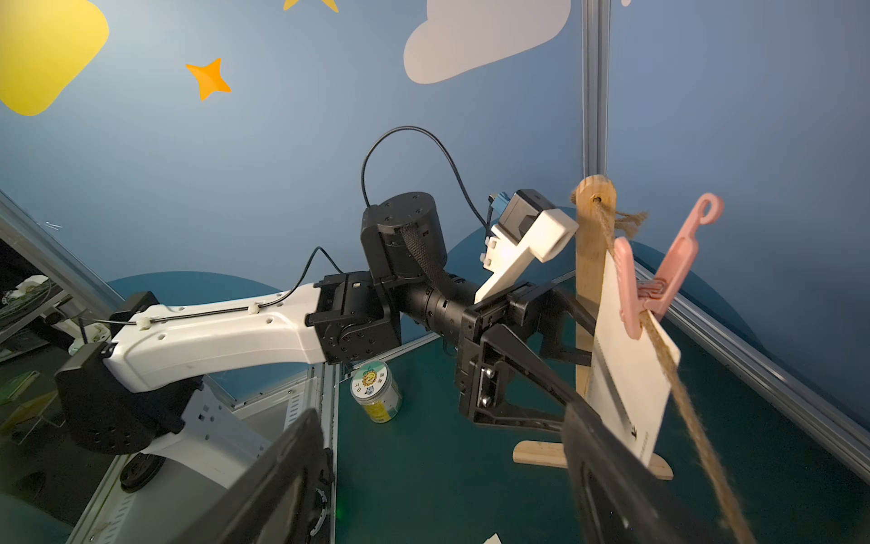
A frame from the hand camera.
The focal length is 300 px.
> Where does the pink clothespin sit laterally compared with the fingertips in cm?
10.9 cm to the right
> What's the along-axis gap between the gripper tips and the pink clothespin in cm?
7.4 cm
